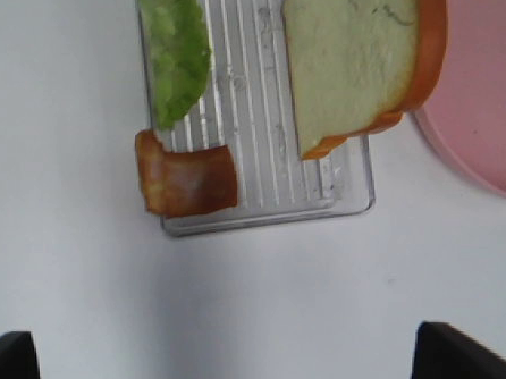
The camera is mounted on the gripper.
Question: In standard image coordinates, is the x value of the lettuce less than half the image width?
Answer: yes

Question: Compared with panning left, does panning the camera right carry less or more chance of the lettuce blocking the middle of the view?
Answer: less

